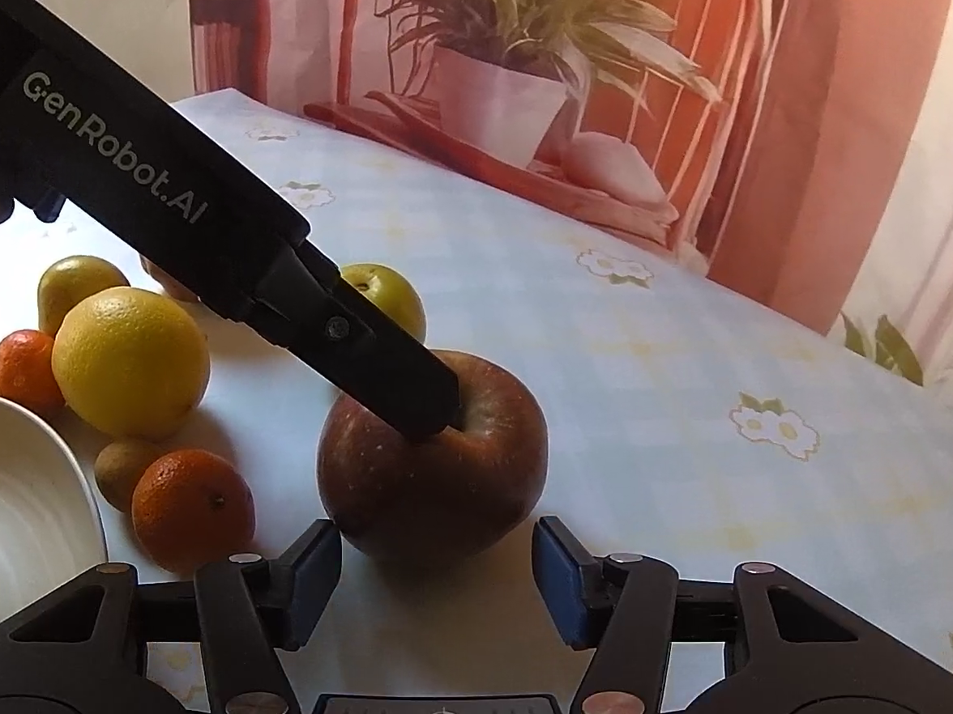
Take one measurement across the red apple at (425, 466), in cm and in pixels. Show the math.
Real size ~ 6.2 cm
Edge pixels: (327, 514), (541, 411)
Size in the image = sqrt((541 - 327)**2 + (514 - 411)**2) = 237 px
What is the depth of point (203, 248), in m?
0.078
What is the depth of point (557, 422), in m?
0.236
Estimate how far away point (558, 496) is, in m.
0.209
